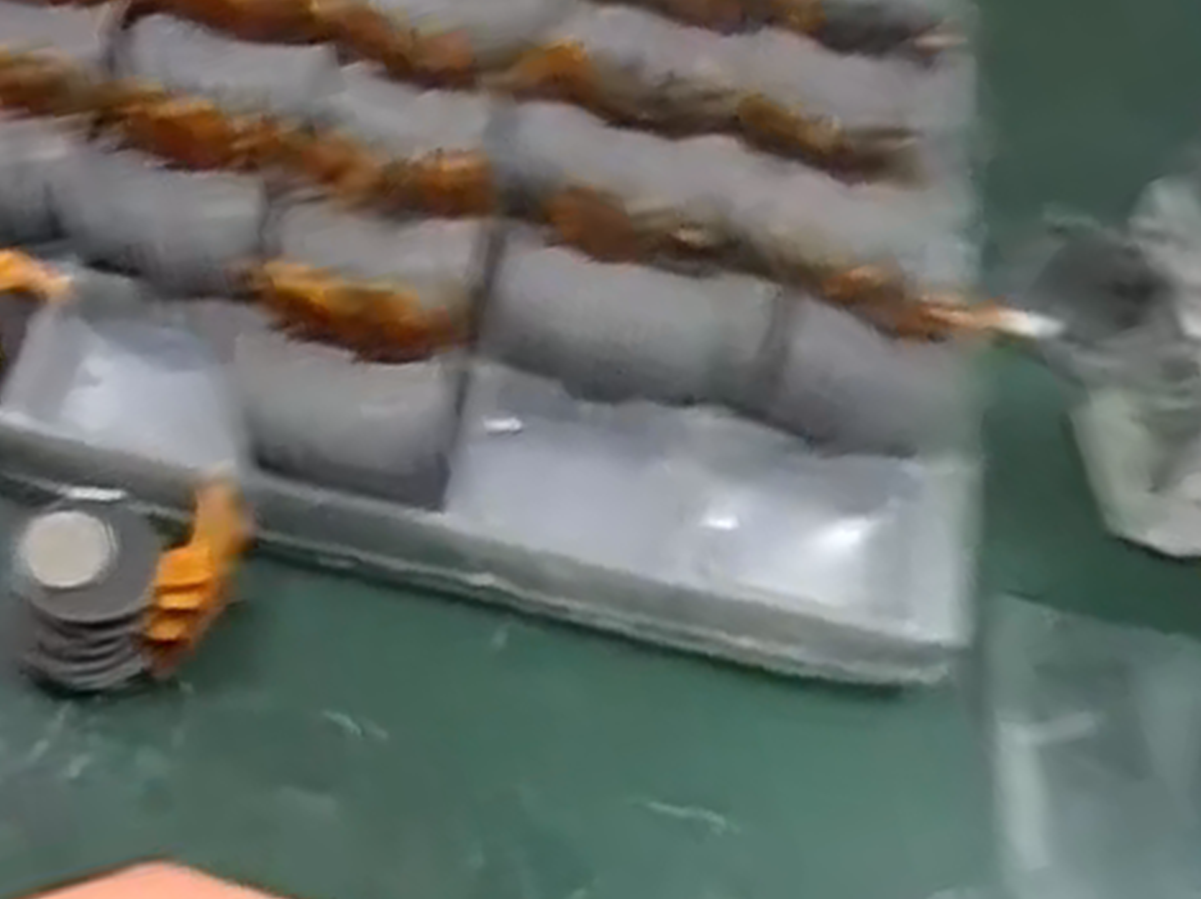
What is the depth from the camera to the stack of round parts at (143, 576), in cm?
52.3
